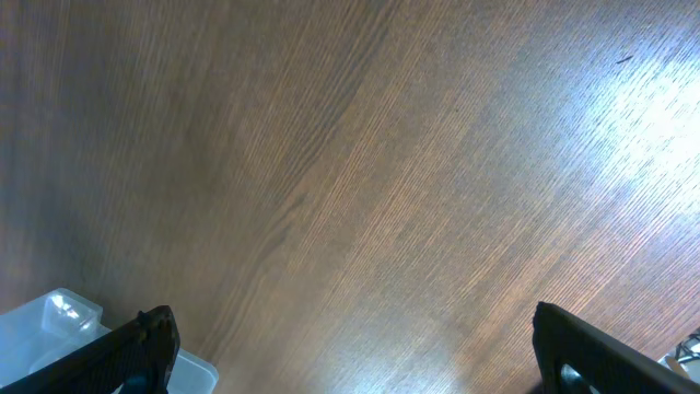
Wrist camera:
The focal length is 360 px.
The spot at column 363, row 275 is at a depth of 36.5 cm.
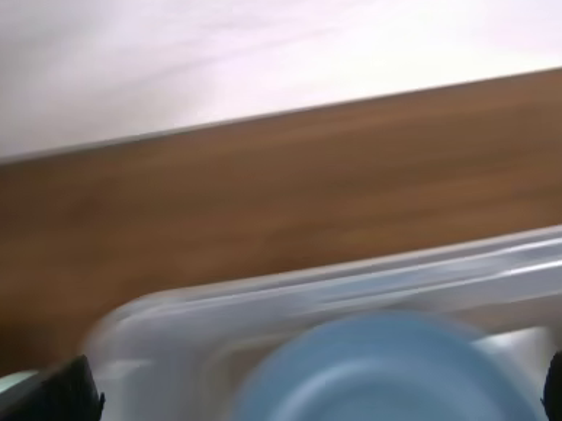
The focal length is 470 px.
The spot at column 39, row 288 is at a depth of 40.8 cm.
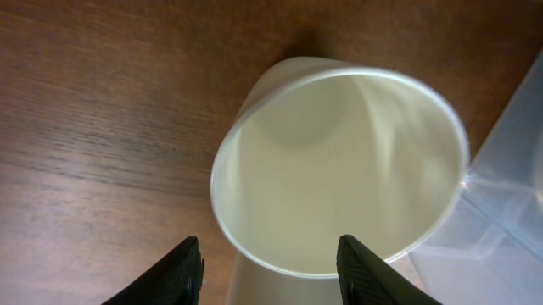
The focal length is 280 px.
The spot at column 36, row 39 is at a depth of 13.4 cm.
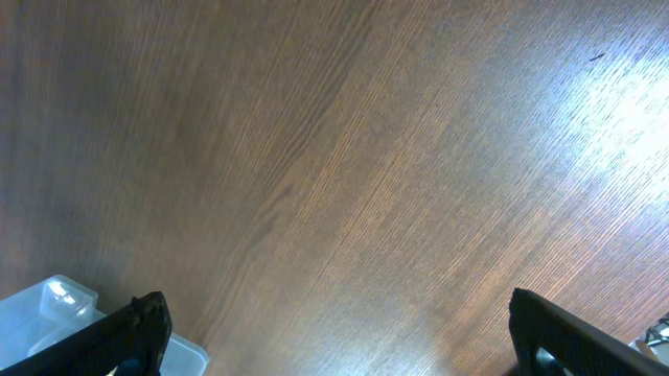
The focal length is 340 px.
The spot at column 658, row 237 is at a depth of 30.3 cm.
